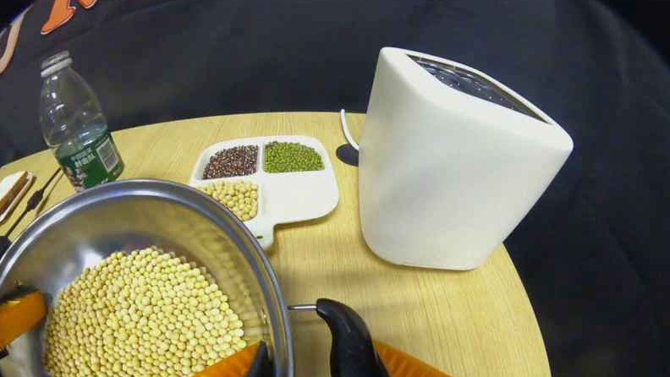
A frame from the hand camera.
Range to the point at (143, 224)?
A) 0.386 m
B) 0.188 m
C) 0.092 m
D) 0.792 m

B

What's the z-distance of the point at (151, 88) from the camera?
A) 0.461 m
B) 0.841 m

A

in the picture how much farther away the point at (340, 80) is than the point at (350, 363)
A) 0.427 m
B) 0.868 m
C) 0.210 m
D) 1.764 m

A

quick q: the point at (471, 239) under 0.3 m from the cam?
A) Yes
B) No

A

